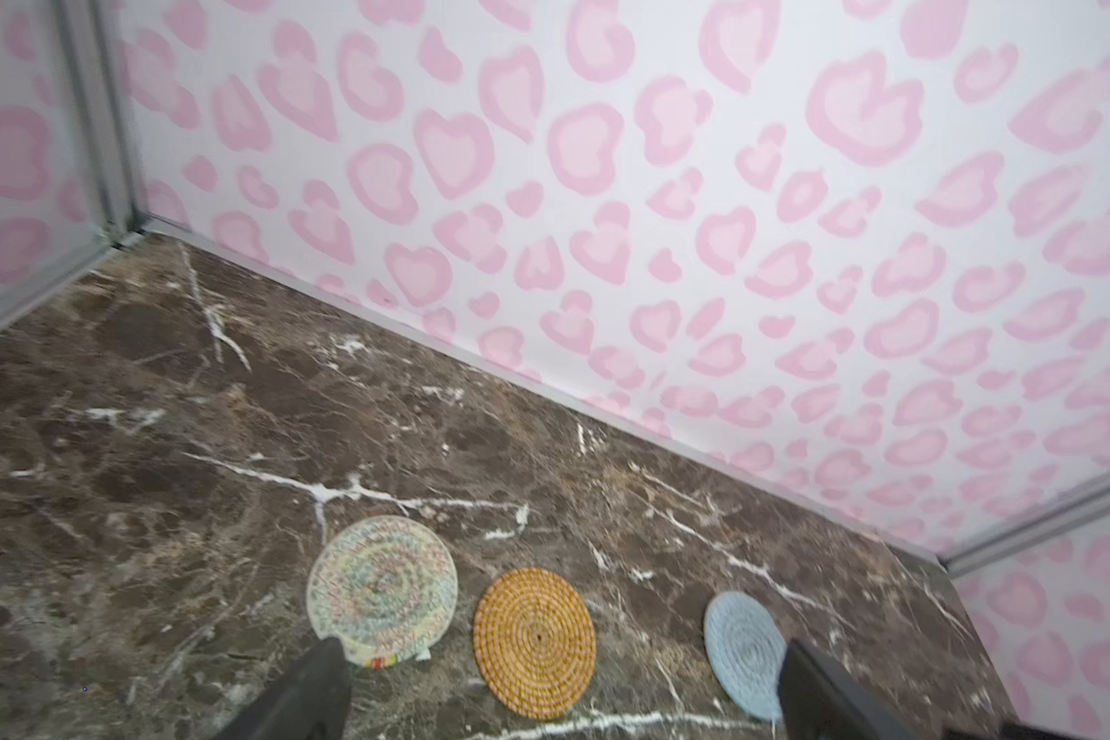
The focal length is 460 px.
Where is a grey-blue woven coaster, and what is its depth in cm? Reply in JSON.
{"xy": [744, 639], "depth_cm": 45.8}
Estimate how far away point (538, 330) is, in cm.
54.3
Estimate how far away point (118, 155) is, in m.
0.430
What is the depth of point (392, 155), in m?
0.431
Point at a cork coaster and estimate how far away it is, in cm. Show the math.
Position in the image: (533, 631)
Opposite edges: (473, 643), (595, 643)
Size in the image = 595 - 473 = 122 px
Real size: about 10.4 cm
Distance from the camera = focal length * real size / size in the image = 460 * 10.4 / 122 = 39.2 cm
